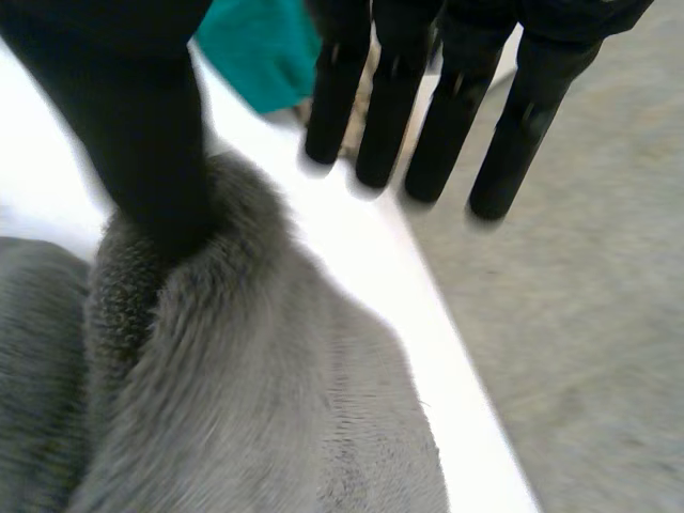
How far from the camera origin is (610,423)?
1.851ft

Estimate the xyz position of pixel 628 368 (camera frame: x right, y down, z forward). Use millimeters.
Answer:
(400, 158, 573)

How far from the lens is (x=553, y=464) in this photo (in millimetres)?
588

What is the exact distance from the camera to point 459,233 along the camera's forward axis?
0.81 metres

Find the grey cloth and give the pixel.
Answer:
(246, 395)

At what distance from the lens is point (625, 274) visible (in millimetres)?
613

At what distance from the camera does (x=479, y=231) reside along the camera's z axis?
0.78 m

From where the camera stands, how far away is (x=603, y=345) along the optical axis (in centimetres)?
60.0

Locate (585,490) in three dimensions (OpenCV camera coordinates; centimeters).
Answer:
(33.0, 31.7, 55.7)

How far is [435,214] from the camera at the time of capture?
86.0cm

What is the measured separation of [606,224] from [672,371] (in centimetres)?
22.6

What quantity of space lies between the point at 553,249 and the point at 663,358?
0.21m

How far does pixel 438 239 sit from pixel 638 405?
413 mm

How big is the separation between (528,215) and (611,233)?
132 mm

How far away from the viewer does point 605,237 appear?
646mm
